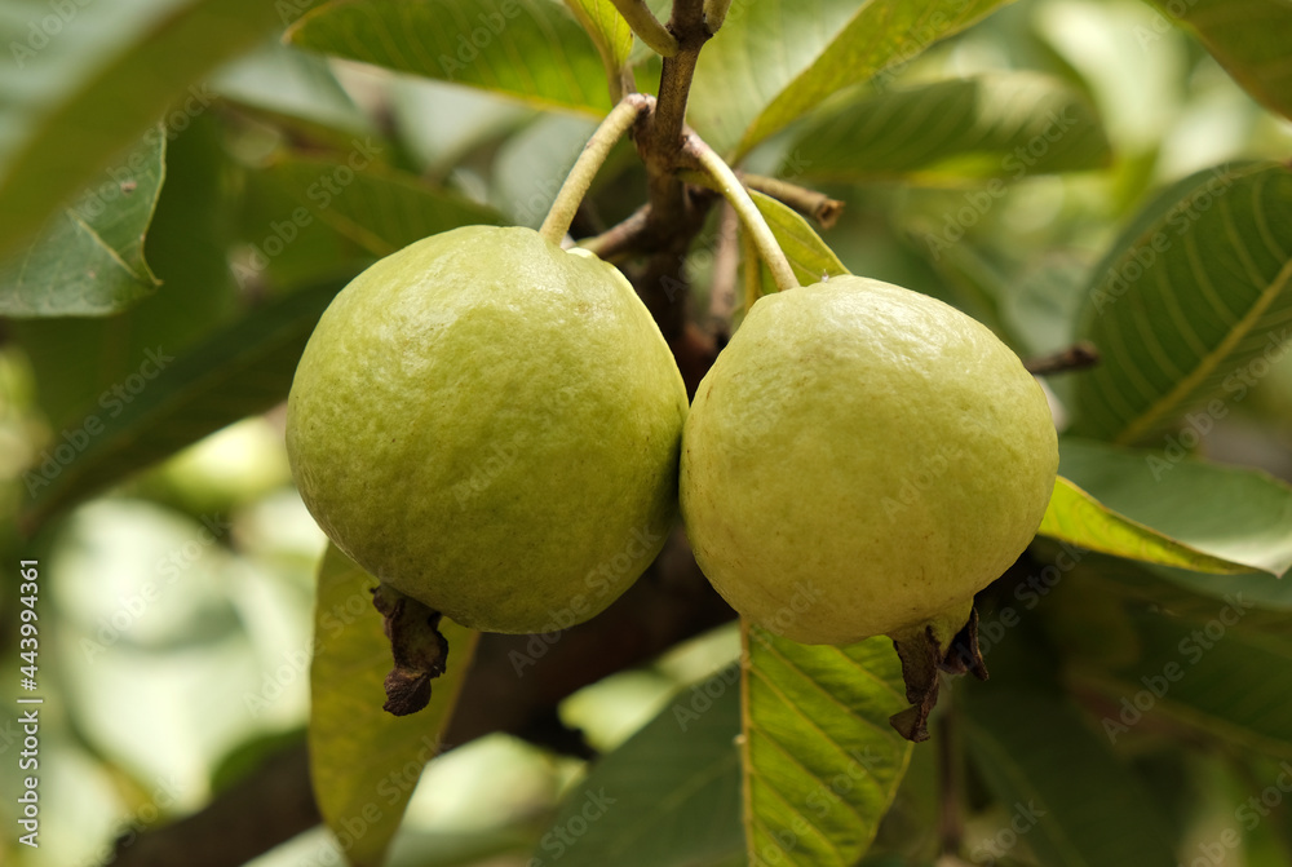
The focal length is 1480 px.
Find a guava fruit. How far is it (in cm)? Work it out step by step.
Pixel: (862, 465)
Endpoints: (742, 613), (982, 326)
Apparent span = √((982 - 742)² + (613 - 326)²) = 374 px
Actual span ≈ 6.2 cm
Depth = focal length × actual span / apparent span = 1480 × 6.2 / 374 = 24.5 cm
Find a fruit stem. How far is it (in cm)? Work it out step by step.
Pixel: (744, 212)
Endpoints: (693, 133), (796, 288)
Apparent span = √((796 - 693)² + (288 - 133)²) = 186 px
Actual span ≈ 3.5 cm
Depth = focal length × actual span / apparent span = 1480 × 3.5 / 186 = 27.8 cm
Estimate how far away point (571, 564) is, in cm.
25.5
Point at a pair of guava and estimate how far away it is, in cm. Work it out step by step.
Pixel: (602, 443)
Endpoints: (292, 407), (1052, 485)
Apparent span = √((1052 - 292)² + (485 - 407)²) = 764 px
Actual span ≈ 12.9 cm
Depth = focal length × actual span / apparent span = 1480 × 12.9 / 764 = 25.0 cm
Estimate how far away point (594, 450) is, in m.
0.25
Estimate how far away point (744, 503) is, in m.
0.25
